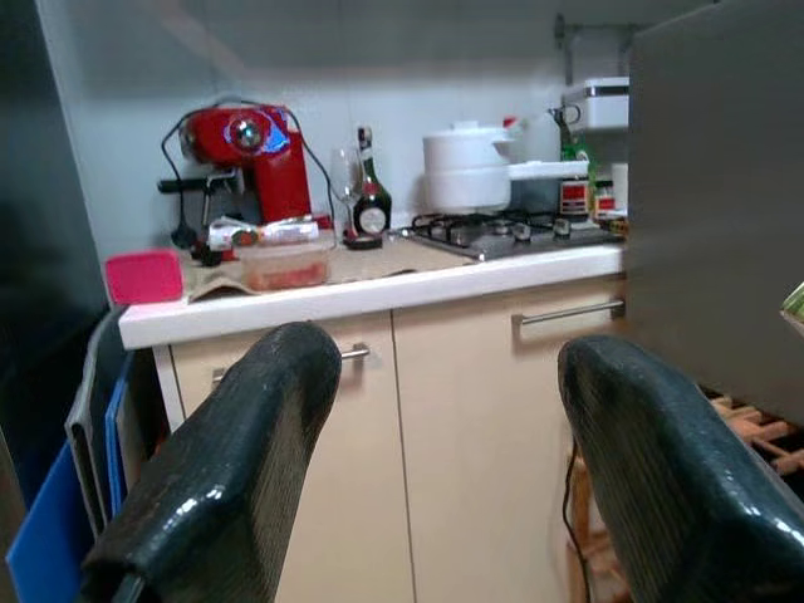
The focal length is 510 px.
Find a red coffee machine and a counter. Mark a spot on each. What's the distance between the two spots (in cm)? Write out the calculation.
Red coffee machine: pixel (259, 157), depth ≈ 94.7 cm
Counter: pixel (378, 292), depth ≈ 71.3 cm
Difference across the image ≈ 34.8 cm
Depth difference = 94.7 − 71.3 = 23.4 cm
Total distance = √(difference across the image² + depth difference²) = √(34.8² + 23.4²) = 41.9 cm
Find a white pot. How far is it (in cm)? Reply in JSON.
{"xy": [474, 175], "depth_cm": 104.7}
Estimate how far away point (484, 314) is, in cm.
77.4
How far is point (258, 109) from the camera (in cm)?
92.0
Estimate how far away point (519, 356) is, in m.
0.812
